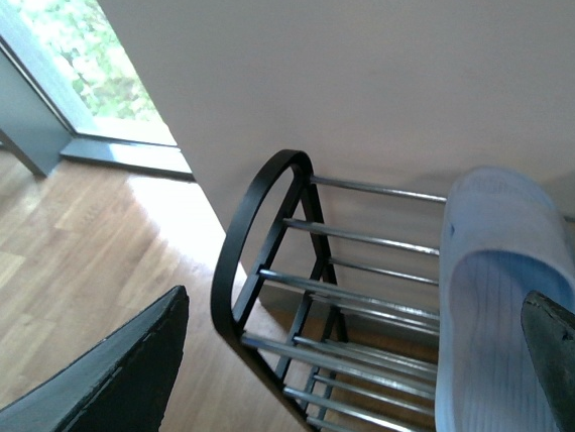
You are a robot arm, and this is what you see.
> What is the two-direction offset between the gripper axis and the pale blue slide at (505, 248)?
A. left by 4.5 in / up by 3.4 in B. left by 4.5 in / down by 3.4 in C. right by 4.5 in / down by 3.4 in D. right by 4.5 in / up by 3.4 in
C. right by 4.5 in / down by 3.4 in
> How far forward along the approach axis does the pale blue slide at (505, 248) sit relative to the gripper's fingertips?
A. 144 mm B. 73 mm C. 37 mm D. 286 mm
A. 144 mm
